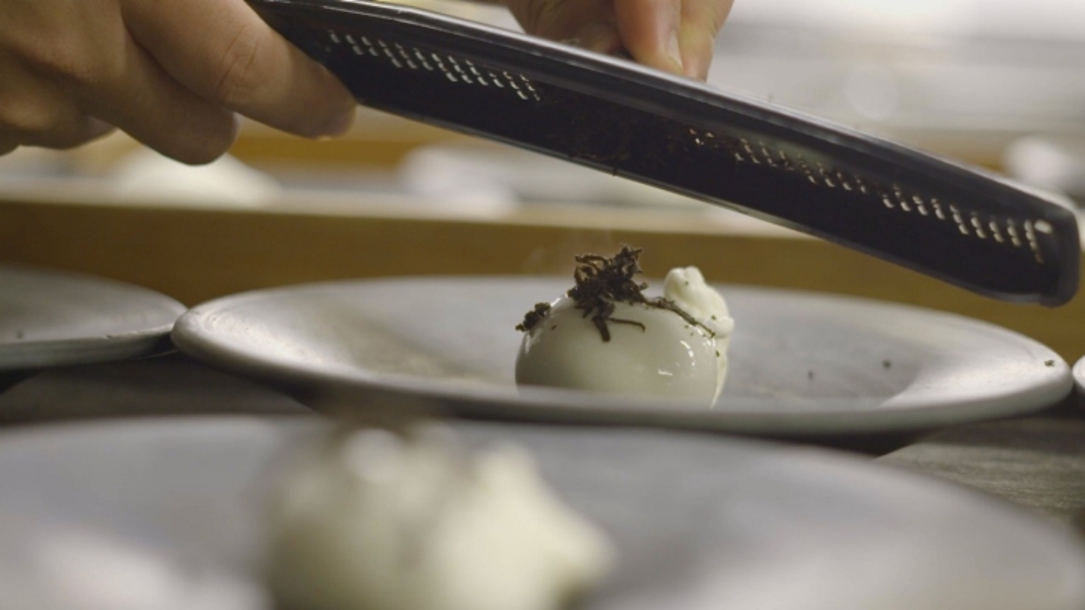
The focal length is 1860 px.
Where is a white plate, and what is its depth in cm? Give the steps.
Location: (758, 398)
Edge pixels: (174, 332), (1066, 380)
Size in the image = √((1066 − 174)² + (380 − 332)²) = 893 px
Physical size ≈ 23.5 cm
Depth = focal length × physical size / size in the image = 1860 × 23.5 / 893 = 48.9 cm
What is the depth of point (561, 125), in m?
0.45
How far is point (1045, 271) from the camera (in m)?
0.43
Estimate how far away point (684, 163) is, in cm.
44.7
